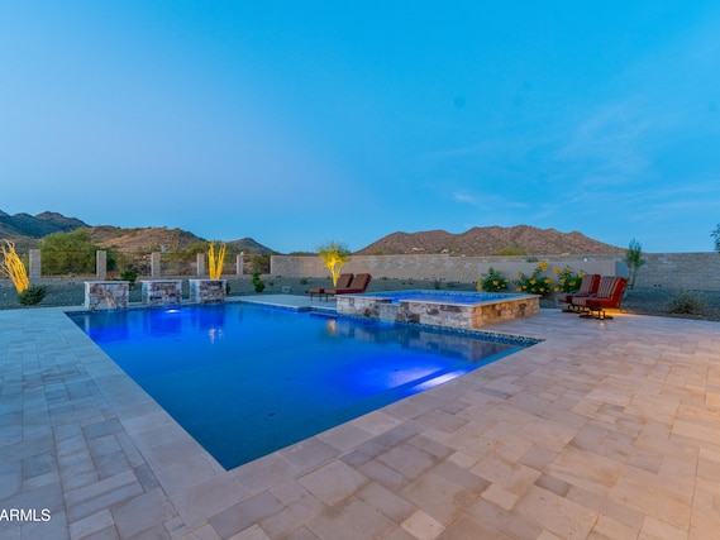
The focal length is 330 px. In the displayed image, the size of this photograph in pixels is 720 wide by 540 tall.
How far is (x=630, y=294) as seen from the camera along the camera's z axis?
11793 millimetres

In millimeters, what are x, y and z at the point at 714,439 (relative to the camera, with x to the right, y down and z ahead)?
(2325, 1112, 2123)

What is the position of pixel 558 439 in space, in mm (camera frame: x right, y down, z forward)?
(1277, 1088, 2093)

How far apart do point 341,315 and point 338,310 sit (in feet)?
0.57

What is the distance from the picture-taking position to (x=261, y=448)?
2.37 m

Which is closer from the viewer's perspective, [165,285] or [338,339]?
[338,339]

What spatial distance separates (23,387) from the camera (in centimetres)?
311

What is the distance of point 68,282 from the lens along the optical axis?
13101 mm

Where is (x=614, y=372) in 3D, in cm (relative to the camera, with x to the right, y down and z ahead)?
(271, 109, 347)

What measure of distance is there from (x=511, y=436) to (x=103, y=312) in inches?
389

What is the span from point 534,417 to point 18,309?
37.2 ft

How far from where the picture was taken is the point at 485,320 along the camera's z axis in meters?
6.31

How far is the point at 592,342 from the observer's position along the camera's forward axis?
15.8 feet

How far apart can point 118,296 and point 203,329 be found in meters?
3.84

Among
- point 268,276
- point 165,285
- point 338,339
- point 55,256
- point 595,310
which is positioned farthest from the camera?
point 268,276

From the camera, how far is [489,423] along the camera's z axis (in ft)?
7.61

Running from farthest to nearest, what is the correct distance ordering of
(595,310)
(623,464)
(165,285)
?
(165,285)
(595,310)
(623,464)

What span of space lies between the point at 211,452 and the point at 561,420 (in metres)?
2.49

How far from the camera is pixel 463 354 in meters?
4.87

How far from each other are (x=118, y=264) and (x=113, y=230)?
2378 cm

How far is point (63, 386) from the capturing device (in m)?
3.17

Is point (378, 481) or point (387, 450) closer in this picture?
point (378, 481)

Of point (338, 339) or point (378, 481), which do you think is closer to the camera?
point (378, 481)
